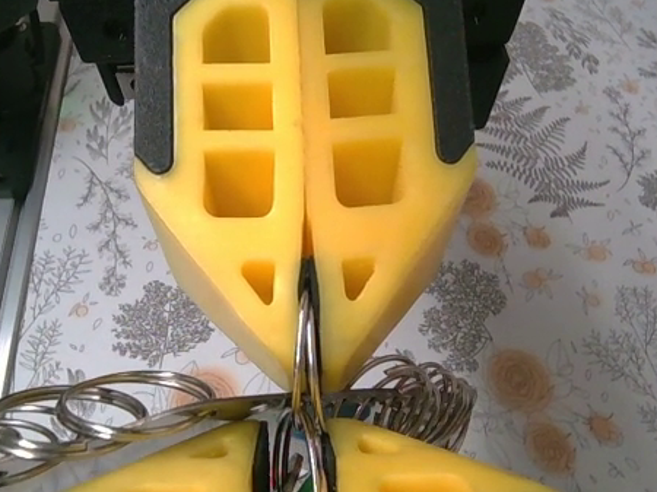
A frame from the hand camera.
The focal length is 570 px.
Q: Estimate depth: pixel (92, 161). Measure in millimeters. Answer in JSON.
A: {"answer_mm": 424}
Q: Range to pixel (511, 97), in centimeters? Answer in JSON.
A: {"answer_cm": 52.0}
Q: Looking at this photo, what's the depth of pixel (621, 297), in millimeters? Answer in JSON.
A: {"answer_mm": 412}
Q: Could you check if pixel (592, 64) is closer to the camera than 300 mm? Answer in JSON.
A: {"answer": false}
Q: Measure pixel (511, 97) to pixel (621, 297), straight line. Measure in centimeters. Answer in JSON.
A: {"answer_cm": 20.5}
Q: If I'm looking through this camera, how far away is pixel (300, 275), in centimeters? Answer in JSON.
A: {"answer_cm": 8.0}
